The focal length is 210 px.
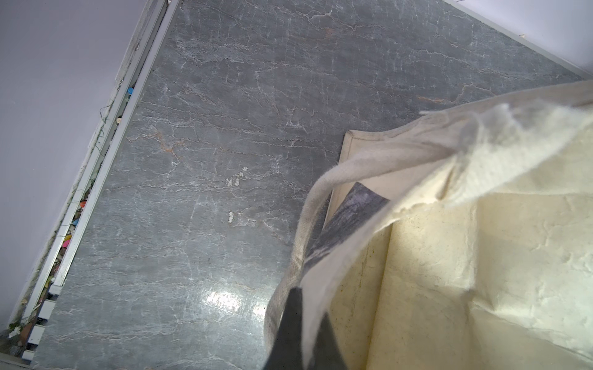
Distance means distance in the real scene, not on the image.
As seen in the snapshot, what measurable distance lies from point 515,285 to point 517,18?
497 mm

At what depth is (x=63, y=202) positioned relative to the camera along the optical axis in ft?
0.887

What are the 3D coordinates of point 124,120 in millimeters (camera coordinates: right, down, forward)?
(-245, -81, 290)

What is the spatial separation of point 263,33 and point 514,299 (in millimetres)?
448

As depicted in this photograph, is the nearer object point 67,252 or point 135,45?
point 67,252

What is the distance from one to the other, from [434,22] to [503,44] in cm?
15.7

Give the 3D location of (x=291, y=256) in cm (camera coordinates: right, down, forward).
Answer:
(-1.3, 10.3, 30.8)

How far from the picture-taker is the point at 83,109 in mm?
283

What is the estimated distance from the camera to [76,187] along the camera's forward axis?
27.5 centimetres

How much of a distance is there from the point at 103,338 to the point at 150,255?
105mm

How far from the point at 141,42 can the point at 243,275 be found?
1.148ft

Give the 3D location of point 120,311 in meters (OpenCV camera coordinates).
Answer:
(-0.232, 0.156, 0.268)

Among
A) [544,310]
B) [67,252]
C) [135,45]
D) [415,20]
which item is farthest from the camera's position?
[415,20]

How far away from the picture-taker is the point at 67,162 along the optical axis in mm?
274

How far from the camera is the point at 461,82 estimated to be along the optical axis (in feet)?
1.270

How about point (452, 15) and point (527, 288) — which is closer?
point (527, 288)

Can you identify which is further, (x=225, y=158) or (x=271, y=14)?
(x=271, y=14)

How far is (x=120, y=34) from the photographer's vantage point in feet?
0.982

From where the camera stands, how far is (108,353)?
10.32 inches

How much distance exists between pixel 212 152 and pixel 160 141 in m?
0.071

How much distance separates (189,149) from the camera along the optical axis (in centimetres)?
29.8

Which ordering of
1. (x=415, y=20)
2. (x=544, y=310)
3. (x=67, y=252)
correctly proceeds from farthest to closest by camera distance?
(x=415, y=20)
(x=67, y=252)
(x=544, y=310)

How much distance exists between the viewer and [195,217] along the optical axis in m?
0.291
